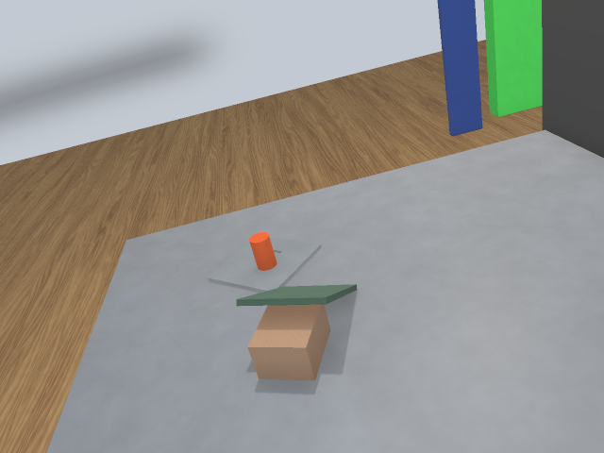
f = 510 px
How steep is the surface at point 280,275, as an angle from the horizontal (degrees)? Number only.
1
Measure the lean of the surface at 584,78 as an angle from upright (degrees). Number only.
0
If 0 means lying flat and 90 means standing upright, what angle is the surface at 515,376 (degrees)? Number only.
0
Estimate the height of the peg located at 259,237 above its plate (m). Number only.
0.061
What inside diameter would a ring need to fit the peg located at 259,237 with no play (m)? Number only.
0.038
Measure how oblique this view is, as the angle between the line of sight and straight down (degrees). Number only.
63
